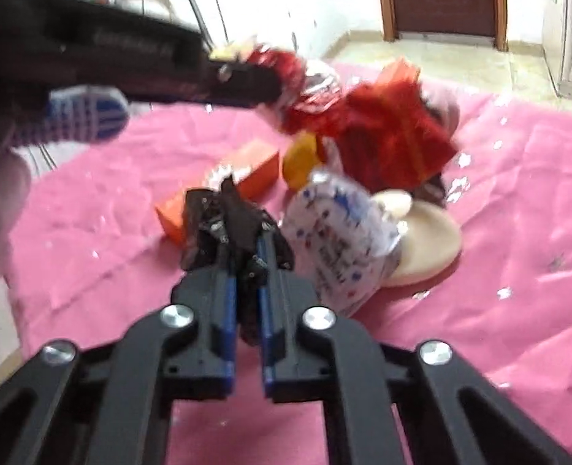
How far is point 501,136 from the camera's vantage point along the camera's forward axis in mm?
263

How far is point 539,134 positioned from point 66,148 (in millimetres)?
1137

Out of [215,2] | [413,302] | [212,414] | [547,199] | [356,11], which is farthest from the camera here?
[356,11]

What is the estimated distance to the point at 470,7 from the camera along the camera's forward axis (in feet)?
6.458

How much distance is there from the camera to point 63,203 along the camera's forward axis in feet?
1.004

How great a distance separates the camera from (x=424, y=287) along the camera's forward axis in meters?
0.192

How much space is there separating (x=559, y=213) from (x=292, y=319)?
0.694ft

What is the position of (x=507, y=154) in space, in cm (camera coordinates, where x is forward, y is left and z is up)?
(24.7, -17.0, 5.0)

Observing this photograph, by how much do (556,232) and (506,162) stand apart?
0.074m

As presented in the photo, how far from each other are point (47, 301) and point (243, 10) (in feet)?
5.331

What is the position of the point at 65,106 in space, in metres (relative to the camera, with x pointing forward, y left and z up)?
(0.130, 0.091, 0.049)

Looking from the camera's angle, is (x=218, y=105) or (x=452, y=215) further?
(x=452, y=215)

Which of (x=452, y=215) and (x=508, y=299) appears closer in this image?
(x=508, y=299)

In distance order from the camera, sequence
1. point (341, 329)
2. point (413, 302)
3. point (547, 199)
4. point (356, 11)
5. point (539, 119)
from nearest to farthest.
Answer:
1. point (341, 329)
2. point (413, 302)
3. point (547, 199)
4. point (539, 119)
5. point (356, 11)

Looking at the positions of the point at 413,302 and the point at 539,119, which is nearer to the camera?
the point at 413,302

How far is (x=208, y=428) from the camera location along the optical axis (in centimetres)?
15.6

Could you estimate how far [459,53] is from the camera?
2070mm

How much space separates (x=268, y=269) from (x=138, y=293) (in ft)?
0.492

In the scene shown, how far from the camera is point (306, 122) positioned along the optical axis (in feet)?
0.606

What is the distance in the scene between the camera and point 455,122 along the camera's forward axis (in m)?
0.265

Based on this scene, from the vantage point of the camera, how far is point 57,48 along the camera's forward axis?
7.4cm

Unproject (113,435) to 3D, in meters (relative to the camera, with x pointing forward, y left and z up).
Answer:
(0.049, 0.025, -0.034)

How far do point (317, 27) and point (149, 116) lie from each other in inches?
81.05
